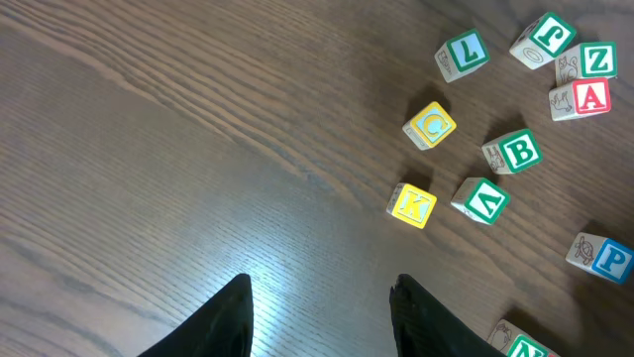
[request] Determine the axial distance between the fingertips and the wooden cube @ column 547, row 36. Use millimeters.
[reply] 227 millimeters
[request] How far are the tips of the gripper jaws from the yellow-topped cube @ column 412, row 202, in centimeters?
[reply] 19.7 centimeters
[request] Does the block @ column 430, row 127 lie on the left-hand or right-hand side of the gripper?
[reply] right
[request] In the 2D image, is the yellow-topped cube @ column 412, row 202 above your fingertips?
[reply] yes
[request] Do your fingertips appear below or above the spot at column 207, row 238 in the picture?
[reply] below
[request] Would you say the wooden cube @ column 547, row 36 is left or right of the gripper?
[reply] right
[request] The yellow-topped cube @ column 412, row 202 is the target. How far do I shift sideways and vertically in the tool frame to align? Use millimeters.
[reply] right 80 millimeters, then down 66 millimeters
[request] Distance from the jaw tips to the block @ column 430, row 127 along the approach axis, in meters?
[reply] 0.195 meters
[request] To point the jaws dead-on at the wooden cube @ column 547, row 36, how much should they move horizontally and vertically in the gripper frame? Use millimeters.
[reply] right 194 millimeters, then up 62 millimeters
